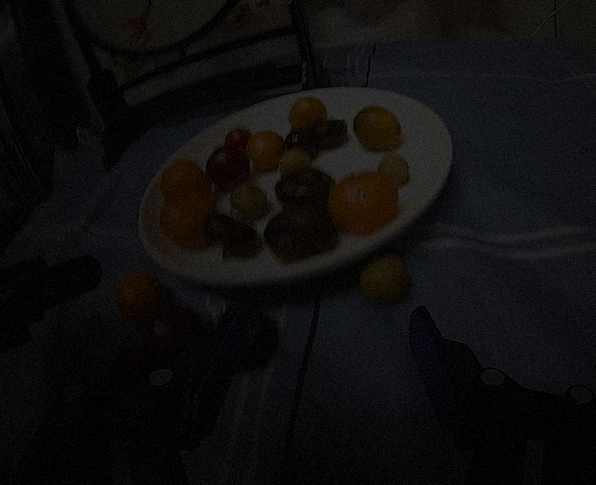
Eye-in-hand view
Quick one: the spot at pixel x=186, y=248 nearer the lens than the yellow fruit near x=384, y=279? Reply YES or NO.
NO
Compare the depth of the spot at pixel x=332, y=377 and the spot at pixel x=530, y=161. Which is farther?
The spot at pixel x=530, y=161, I'd say.
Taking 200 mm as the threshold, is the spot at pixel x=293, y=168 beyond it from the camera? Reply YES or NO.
YES
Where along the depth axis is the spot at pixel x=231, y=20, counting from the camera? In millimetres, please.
821 mm or so.
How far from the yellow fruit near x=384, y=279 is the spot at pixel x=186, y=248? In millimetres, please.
137 mm or so.
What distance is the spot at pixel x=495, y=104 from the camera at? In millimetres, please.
I'd say 285 mm.
